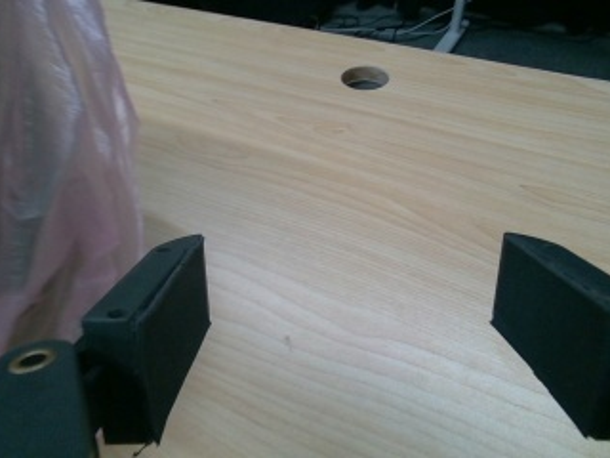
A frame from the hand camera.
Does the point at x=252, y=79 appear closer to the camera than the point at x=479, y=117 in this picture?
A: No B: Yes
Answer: A
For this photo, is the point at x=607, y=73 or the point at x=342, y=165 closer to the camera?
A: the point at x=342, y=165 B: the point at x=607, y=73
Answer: A
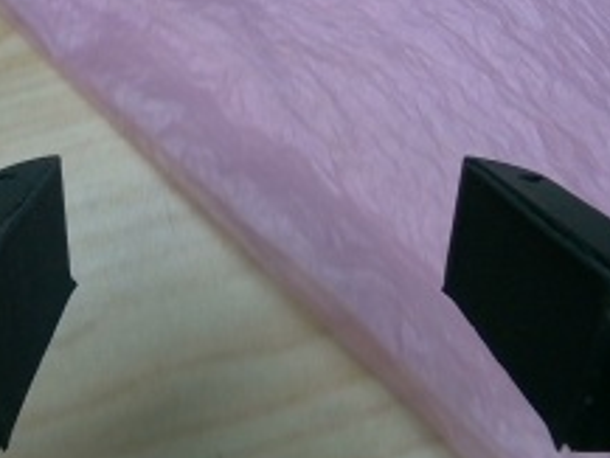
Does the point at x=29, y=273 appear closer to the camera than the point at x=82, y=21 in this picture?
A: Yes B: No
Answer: A
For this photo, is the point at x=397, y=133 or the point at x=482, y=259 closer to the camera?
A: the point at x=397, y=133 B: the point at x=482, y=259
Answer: B
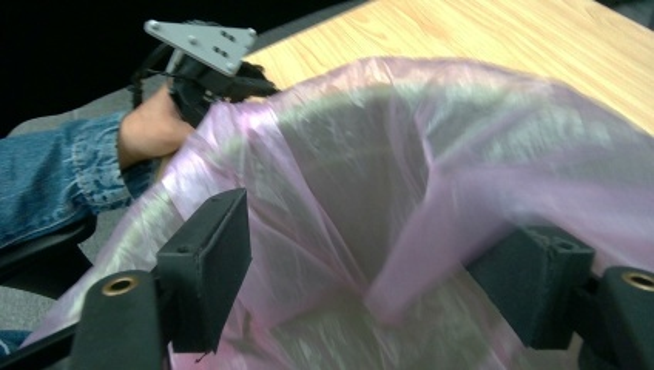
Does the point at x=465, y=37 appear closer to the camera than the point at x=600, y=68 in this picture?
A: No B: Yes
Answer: A
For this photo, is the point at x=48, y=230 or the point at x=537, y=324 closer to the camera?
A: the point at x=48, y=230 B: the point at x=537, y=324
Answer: B
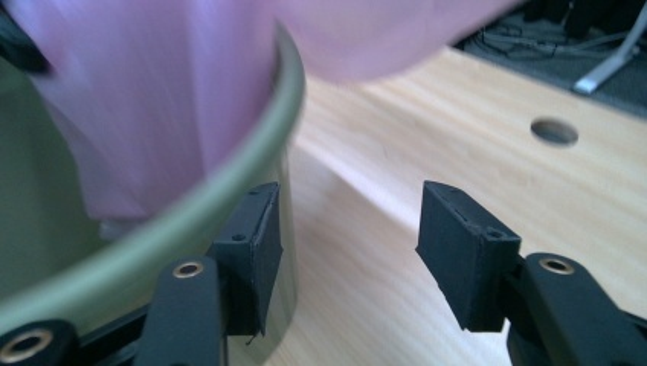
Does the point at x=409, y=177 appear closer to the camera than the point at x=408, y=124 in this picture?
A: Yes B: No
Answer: A
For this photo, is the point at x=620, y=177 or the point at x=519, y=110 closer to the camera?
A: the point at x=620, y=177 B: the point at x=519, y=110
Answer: A
